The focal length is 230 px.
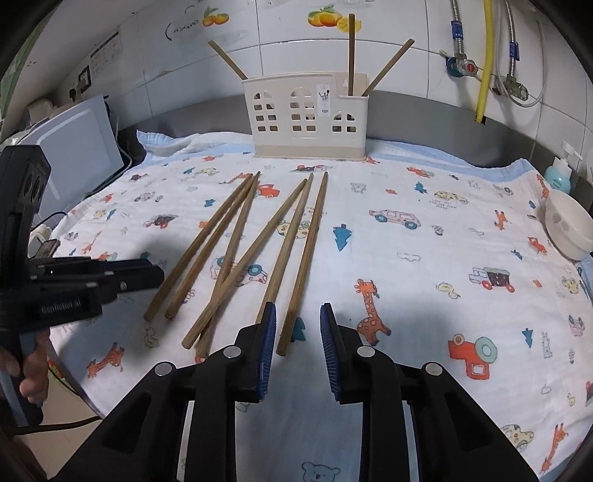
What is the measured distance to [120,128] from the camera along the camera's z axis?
1.541 ft

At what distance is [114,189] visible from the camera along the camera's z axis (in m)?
0.371

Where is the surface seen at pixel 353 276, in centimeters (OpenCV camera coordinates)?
(4.5, 1.8, 17.3)

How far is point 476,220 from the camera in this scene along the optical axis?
0.212 metres

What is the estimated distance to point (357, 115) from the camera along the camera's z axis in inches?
11.16

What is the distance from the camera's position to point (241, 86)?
38.0cm

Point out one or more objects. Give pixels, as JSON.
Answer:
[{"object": "white bowl", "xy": [567, 226]}, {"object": "blue soap bottle", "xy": [560, 174]}, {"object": "white appliance", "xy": [73, 148]}]

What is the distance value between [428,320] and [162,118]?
2.123 ft

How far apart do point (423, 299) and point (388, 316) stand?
0.034 metres

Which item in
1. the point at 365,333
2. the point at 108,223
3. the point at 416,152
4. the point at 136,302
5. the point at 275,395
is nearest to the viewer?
the point at 275,395

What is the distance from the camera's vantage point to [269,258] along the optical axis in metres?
0.193

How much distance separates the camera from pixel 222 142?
42.3 centimetres

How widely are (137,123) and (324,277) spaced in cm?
66.6

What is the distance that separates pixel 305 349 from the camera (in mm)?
134

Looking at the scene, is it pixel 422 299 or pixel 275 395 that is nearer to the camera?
pixel 275 395

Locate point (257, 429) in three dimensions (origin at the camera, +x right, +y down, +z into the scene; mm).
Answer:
(-21, 98, 98)

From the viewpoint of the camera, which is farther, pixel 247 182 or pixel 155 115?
pixel 155 115

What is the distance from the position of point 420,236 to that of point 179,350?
23.1 centimetres
